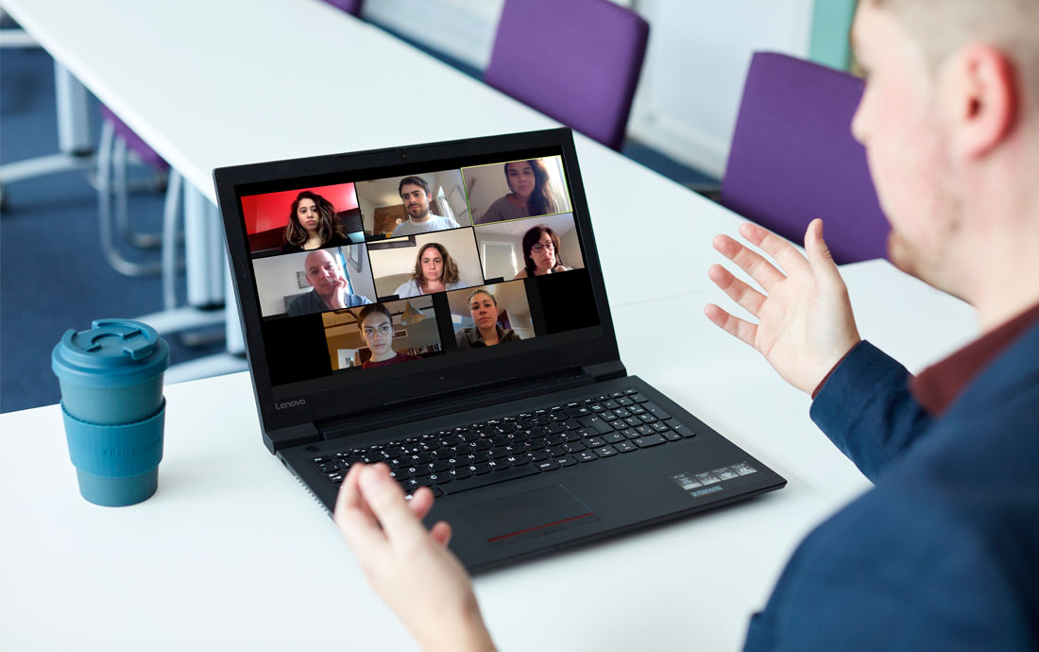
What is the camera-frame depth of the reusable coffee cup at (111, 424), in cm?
98.8
